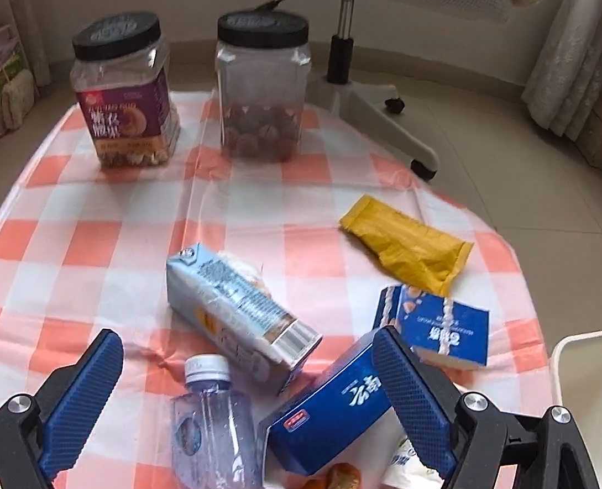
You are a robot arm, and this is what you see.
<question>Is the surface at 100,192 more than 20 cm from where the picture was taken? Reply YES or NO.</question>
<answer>YES</answer>
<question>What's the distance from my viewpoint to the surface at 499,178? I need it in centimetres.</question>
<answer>Around 88 cm</answer>
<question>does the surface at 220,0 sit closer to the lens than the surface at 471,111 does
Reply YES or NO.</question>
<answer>YES</answer>
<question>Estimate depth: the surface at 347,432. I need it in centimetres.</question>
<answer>Around 18 cm</answer>
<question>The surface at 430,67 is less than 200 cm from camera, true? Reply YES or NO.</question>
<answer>YES</answer>
